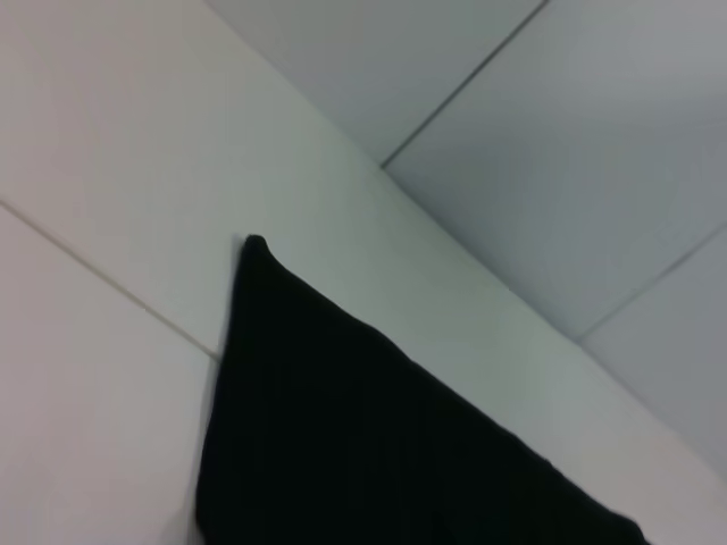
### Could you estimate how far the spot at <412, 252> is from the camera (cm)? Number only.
69.2

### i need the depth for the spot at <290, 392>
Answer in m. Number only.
0.331

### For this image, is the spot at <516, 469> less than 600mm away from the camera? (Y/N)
Y

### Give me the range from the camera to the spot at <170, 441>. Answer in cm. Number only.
25.1

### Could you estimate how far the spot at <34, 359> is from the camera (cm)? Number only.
23.2

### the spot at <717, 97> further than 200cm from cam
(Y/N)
N

